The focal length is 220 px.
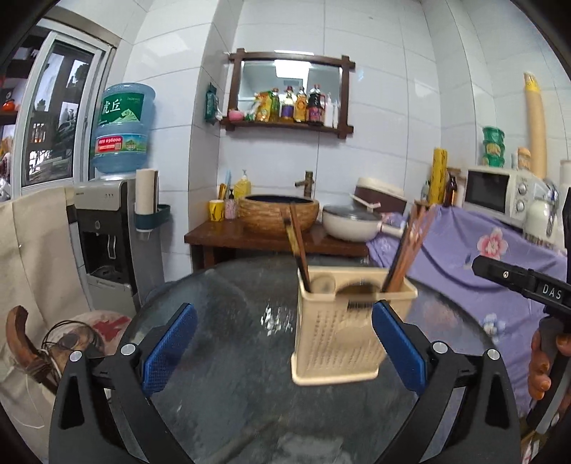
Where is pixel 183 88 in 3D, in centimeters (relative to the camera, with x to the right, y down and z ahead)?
(-46.2, -68.6, 73.7)

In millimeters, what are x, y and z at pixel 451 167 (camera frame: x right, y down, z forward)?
(1007, -438, 990)

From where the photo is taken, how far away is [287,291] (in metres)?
0.526

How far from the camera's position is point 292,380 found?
270 mm

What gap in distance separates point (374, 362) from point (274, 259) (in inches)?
19.38

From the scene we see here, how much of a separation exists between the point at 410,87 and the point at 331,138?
0.746 meters

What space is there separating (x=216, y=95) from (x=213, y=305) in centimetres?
107.6

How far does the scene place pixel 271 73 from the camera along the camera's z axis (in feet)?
3.496

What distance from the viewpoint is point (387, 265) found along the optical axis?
84.3cm

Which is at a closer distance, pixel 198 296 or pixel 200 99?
pixel 198 296

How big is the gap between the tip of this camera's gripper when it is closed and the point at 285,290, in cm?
40.9

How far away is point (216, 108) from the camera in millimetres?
898

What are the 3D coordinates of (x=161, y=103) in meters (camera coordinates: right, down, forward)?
(-0.578, -0.634, 0.752)

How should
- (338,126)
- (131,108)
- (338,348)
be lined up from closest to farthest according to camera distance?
1. (338,348)
2. (131,108)
3. (338,126)

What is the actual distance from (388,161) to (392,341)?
1.389 metres

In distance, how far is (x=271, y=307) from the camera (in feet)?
1.479

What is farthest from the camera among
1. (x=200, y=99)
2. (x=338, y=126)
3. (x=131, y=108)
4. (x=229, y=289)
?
(x=338, y=126)

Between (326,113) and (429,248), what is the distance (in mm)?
879

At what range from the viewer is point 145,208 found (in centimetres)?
68.7

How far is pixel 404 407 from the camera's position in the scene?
20.4 cm

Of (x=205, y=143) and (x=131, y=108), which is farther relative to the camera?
(x=205, y=143)

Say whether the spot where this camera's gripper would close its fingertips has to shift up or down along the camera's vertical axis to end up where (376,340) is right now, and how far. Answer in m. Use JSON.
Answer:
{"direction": "down", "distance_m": 0.093}

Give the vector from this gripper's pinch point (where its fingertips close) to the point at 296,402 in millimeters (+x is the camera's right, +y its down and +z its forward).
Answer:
(15, 181, 102)

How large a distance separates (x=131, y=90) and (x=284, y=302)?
3.088 ft

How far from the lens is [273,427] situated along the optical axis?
192 mm

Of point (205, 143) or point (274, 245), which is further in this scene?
point (205, 143)

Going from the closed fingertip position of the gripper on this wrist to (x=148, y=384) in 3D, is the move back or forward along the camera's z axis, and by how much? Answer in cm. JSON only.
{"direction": "back", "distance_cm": 7.5}
